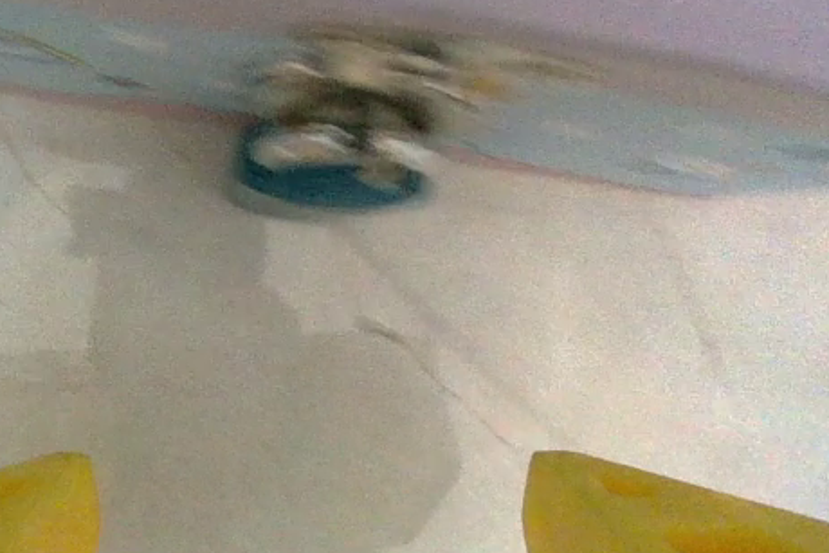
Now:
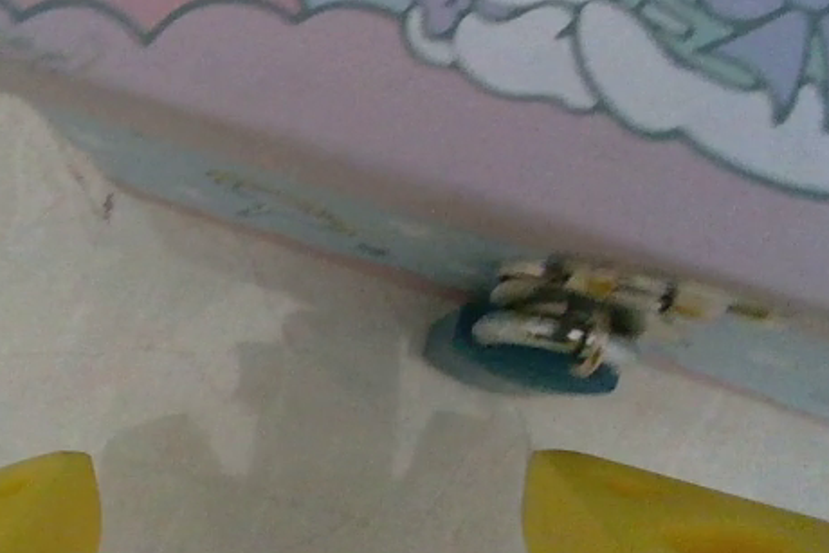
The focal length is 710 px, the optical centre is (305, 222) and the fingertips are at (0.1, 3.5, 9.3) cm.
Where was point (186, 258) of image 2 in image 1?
out of view
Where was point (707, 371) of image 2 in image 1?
[508, 156]
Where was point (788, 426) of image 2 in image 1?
[593, 200]
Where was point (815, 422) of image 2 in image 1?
[617, 189]
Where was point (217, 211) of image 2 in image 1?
out of view
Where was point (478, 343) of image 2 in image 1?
[268, 170]
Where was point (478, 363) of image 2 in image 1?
[282, 197]
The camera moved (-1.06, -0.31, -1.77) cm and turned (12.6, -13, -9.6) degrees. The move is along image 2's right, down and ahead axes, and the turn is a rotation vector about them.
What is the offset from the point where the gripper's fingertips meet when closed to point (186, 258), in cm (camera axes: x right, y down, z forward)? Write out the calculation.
Same point in image 1: out of view, so can't triangulate
Estimated depth ≈ 13.3 cm
Right of the camera = (x - centre x) * depth / focal length = (186 - 305) * 13.3 / 710 = -2.2 cm
Down from the camera = (y - centre y) * depth / focal length = (258 - 222) * 13.3 / 710 = 0.7 cm
From the fingertips = (right, down, depth) - fingertips = (-2.2, 0.7, 13.3) - (0.1, 3.5, 9.3) = (-2.3, -2.8, 4.0) cm
If I closed now, would that point be between the fingertips? no
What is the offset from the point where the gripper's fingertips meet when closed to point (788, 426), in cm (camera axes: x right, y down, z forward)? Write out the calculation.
Same point in image 1: (593, 200)
Lens distortion: small, but there's too little parallax to triangulate reliably
Estimated depth ≈ 12.5 cm
Right of the camera = (x - centre x) * depth / focal length = (788 - 305) * 12.5 / 710 = 8.5 cm
Down from the camera = (y - centre y) * depth / focal length = (426 - 222) * 12.5 / 710 = 3.6 cm
From the fingertips = (right, down, depth) - fingertips = (8.5, 3.6, 12.5) - (0.1, 3.5, 9.3) = (8.4, 0.1, 3.2) cm
If I closed now, would that point be between the fingertips? no
